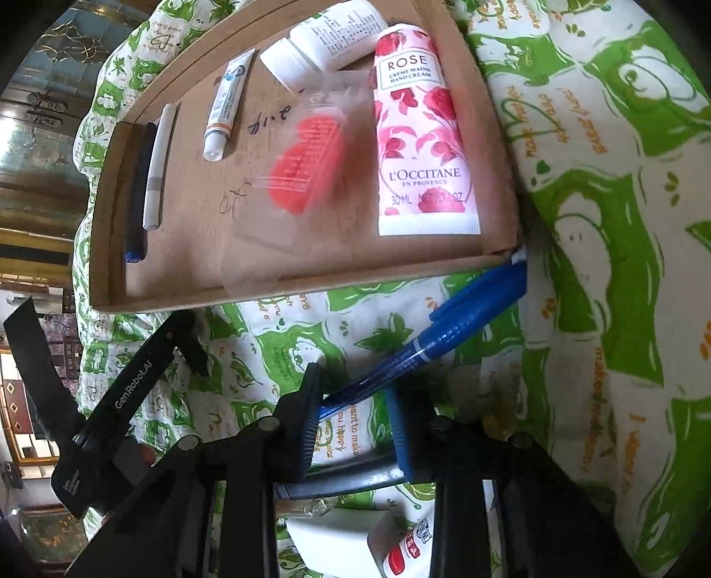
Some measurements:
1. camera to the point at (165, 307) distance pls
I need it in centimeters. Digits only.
10.8
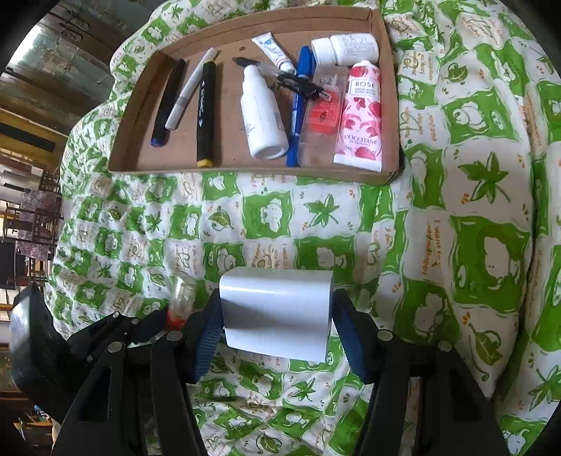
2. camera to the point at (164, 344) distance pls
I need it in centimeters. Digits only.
6.6
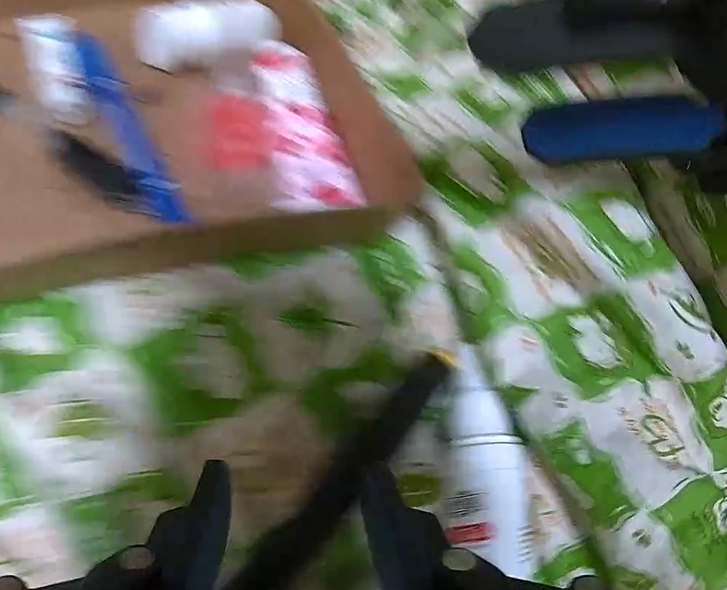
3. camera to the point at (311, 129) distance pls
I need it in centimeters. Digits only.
18.9
